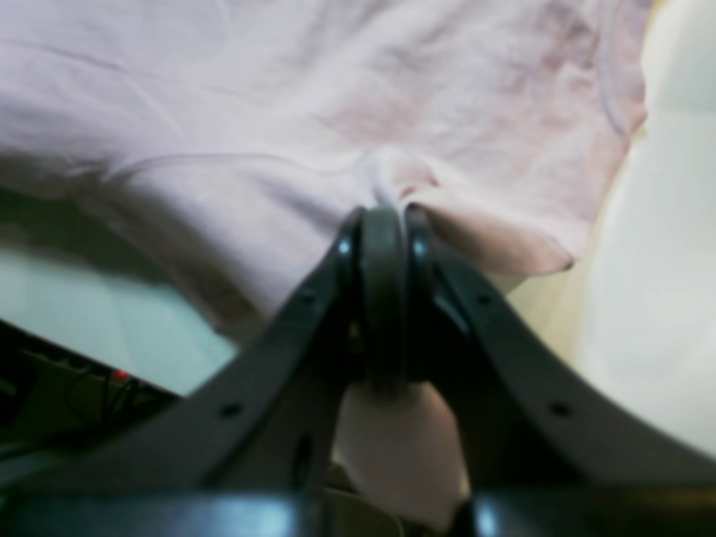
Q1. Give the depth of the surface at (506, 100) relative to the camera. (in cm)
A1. 20.9 centimeters

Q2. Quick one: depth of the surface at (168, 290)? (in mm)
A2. 207 millimeters

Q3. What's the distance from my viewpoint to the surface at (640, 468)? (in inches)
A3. 1.8 inches

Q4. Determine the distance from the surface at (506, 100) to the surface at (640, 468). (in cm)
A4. 20.4 centimeters

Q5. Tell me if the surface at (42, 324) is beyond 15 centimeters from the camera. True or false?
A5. True

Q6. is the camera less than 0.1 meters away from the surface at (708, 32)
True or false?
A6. False

